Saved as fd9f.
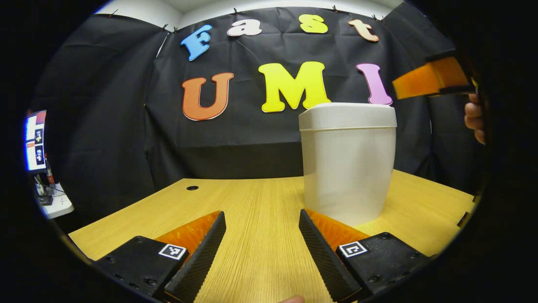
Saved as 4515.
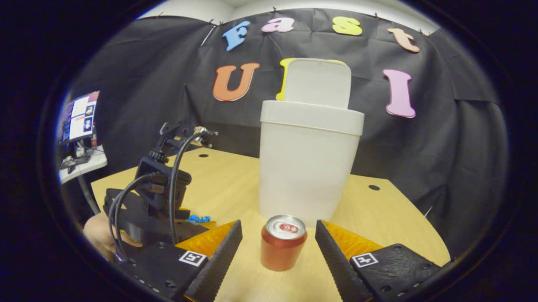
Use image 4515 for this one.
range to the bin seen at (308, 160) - 27.0 centimetres
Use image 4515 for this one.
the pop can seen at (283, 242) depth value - 15.2 centimetres
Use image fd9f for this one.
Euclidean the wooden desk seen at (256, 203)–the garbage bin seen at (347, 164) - 31.7 centimetres
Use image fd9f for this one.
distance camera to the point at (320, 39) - 66.1 centimetres
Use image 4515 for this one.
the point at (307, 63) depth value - 37.7 centimetres
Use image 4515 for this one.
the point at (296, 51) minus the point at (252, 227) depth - 37.8 centimetres
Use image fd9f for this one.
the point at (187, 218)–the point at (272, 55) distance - 88.3 centimetres
